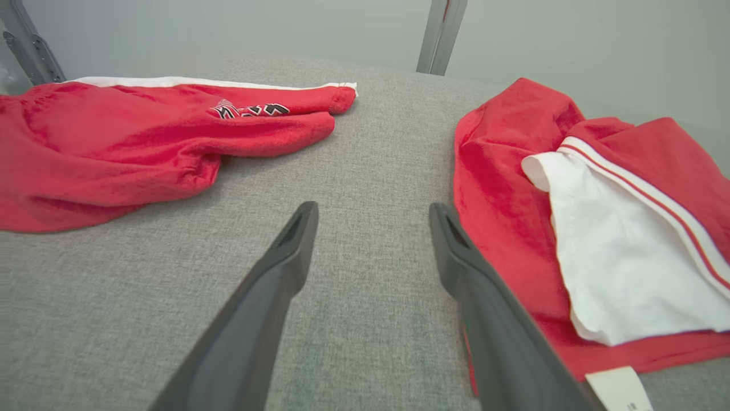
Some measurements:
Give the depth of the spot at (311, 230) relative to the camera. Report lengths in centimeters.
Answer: About 9.2 centimetres.
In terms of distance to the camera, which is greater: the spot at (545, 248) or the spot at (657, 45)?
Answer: The spot at (657, 45) is the farther one.
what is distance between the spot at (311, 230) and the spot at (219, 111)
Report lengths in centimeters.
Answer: The distance is about 13.8 centimetres.
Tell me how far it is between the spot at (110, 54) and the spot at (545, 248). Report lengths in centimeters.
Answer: Roughly 99.7 centimetres.
